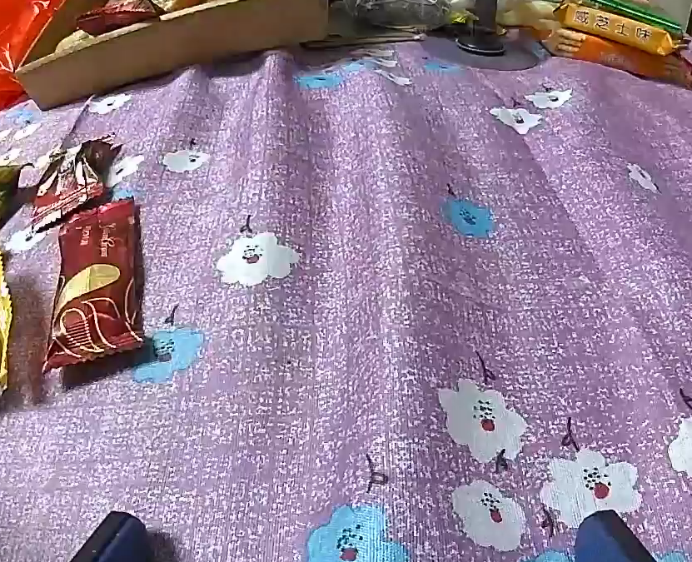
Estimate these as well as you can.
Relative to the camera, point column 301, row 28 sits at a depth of 0.275 m.
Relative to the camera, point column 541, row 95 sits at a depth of 0.260 m.
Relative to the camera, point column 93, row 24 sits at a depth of 0.253 m.
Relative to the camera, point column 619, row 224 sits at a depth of 0.178 m.
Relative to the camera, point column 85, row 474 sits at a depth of 0.117 m.
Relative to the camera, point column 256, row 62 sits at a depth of 0.284 m.
